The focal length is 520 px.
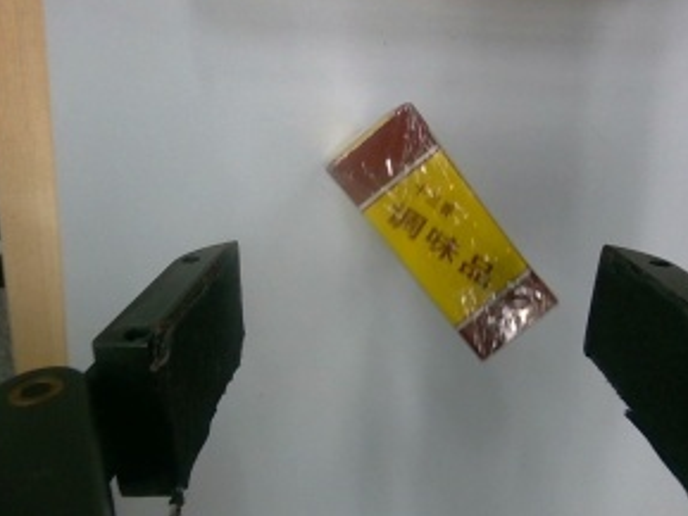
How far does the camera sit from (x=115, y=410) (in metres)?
0.069

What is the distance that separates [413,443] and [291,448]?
0.201ft

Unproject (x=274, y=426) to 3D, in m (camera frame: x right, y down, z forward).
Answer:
(-0.033, 0.083, 0.255)

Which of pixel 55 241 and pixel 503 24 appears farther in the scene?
pixel 55 241

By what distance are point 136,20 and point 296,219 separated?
10.6cm

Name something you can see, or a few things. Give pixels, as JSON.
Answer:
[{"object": "packet", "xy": [441, 246]}]

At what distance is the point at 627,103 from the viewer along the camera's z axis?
0.776 feet

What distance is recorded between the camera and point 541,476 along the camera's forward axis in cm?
27.1

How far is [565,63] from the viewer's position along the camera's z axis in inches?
9.09

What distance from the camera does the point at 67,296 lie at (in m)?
0.236

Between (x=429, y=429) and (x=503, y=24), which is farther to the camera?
(x=429, y=429)

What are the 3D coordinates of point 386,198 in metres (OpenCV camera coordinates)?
(0.017, -0.024, 0.206)

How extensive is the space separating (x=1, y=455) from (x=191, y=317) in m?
0.029

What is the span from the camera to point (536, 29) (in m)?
0.227

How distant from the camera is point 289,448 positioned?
0.847 feet

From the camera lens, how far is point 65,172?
0.740 feet

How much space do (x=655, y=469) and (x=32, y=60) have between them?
0.373 meters

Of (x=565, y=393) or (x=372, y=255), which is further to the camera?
(x=565, y=393)
